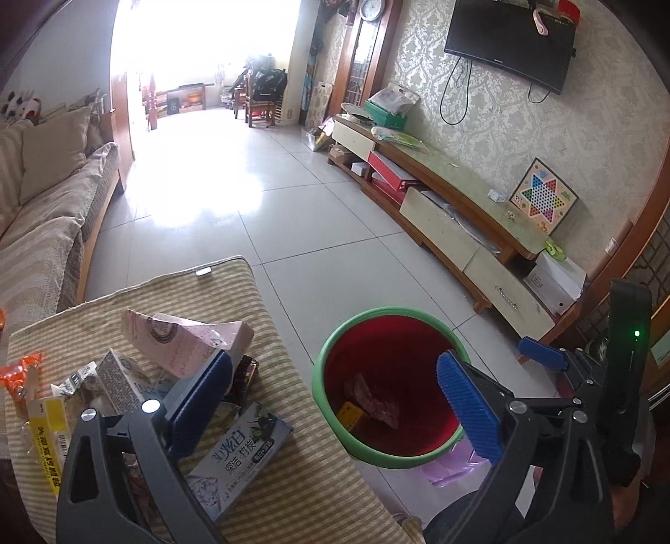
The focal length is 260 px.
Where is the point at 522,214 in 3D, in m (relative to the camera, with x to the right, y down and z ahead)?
(0.940, -0.340, 1.013)

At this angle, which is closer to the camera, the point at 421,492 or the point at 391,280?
the point at 421,492

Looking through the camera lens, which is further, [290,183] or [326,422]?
[290,183]

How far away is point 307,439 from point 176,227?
1240 mm

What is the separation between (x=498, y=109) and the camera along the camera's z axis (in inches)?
37.72

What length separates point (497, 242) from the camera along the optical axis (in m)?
0.915

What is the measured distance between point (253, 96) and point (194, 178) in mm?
1499

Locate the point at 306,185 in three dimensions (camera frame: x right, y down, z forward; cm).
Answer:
(-19.1, -62.7, 157.9)

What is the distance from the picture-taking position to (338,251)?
1182 mm

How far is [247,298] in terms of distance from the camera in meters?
0.353

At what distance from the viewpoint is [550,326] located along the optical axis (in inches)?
29.77

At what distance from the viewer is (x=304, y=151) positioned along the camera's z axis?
6.622 feet

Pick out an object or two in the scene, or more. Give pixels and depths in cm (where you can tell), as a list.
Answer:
- striped cloth (293,481): 20.5 cm
- yellow box (46,444)
- grey toothpaste box (243,456): 18.6 cm
- torn pink carton (189,343): 20.5 cm

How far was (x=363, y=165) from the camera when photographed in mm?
1549

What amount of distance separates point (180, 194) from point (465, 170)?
1696 mm

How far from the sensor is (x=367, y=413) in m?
0.473

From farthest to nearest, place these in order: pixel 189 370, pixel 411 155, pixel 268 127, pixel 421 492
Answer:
pixel 268 127 → pixel 411 155 → pixel 421 492 → pixel 189 370

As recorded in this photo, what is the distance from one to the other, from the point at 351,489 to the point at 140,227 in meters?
1.445
